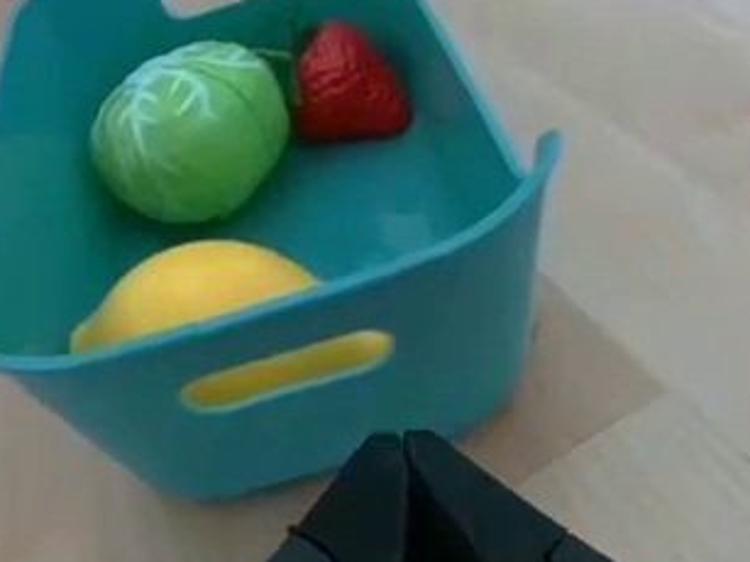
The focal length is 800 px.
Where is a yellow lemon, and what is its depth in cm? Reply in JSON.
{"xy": [189, 287], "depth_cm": 14.8}
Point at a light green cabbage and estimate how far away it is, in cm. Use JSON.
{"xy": [189, 130], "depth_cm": 19.1}
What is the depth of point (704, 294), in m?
0.166
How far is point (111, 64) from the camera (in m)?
0.224
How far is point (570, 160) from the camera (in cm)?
20.4
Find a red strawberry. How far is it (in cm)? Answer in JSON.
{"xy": [350, 86], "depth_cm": 21.4}
